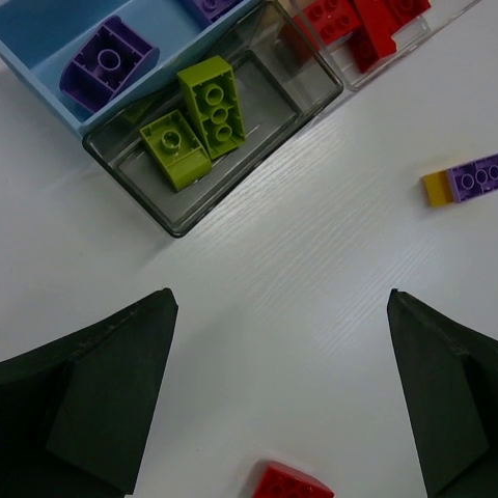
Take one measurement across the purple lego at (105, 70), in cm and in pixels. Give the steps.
Actual span: about 6.2 cm
Endpoints: (79, 103), (136, 34)
Apparent span = sqrt((136 - 79)^2 + (103 - 34)^2) = 89 px
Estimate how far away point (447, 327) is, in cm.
10.4
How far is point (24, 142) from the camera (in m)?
0.278
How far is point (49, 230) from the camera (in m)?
0.282
